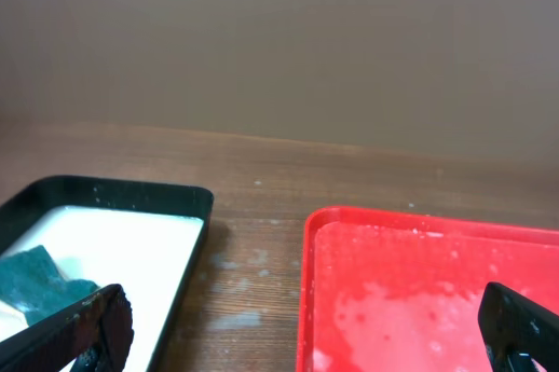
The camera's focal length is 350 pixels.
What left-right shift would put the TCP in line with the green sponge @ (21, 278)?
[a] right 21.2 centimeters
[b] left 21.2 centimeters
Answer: b
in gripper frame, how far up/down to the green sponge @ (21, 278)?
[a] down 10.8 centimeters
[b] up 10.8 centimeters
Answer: a
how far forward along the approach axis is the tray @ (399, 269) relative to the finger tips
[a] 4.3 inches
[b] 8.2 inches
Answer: b
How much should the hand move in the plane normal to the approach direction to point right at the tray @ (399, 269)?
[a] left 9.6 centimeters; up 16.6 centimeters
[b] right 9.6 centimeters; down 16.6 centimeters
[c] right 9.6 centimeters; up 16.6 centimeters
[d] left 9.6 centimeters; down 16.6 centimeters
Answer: b
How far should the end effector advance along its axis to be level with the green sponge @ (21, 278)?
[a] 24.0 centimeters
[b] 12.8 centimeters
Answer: b
